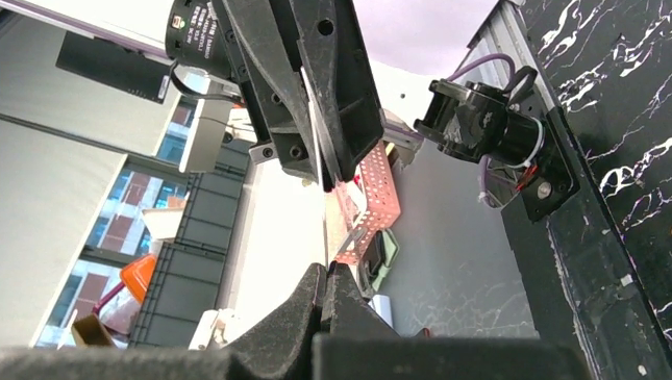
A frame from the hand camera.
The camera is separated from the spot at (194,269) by 237cm.
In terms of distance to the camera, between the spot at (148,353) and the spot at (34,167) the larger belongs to the spot at (34,167).
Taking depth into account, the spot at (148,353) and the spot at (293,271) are 246cm apart.
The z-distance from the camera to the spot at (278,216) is 266cm.
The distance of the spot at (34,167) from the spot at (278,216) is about 152cm.
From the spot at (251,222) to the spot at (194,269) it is 42cm.
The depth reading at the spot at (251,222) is 262cm.
